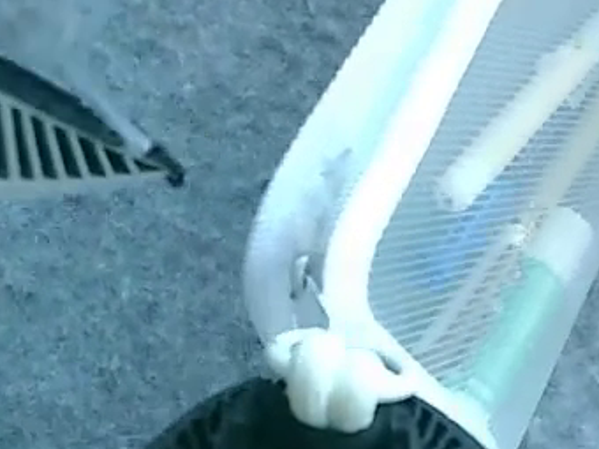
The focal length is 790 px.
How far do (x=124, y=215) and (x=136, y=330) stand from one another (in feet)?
0.12

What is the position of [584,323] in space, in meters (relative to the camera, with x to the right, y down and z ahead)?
(0.093, 0.032, 0.252)

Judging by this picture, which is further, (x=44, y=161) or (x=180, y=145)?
(x=180, y=145)

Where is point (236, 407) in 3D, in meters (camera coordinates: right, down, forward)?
(-0.009, 0.027, 0.116)

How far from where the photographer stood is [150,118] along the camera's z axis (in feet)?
0.87

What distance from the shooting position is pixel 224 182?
25.8 cm

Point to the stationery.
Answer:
(541, 118)

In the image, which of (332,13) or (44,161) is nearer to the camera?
(44,161)

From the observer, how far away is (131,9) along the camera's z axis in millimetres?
281

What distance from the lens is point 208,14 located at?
11.17 inches

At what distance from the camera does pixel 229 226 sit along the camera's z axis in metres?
0.25

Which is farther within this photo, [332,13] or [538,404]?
[332,13]

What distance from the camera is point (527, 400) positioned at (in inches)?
9.35

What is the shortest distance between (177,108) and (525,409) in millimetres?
147

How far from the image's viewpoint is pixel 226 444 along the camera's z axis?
11.0 cm

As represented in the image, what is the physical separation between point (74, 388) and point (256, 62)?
12.3cm

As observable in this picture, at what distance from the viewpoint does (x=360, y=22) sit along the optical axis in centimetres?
29.0
